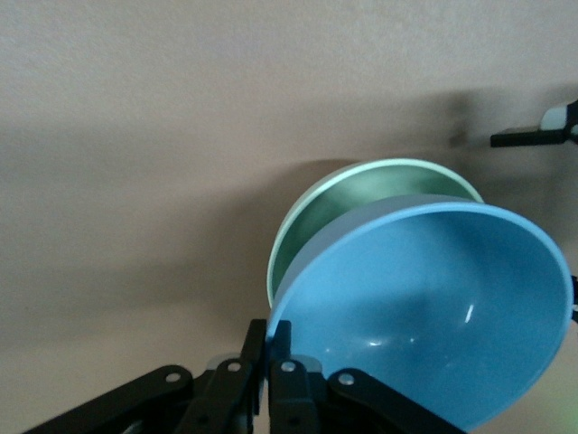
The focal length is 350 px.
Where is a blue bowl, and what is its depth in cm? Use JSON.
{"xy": [436, 294], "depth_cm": 19.8}
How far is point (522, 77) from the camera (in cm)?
21.9
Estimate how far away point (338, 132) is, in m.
0.22
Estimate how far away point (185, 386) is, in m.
0.11
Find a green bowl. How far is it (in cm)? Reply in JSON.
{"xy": [358, 184], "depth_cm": 20.3}
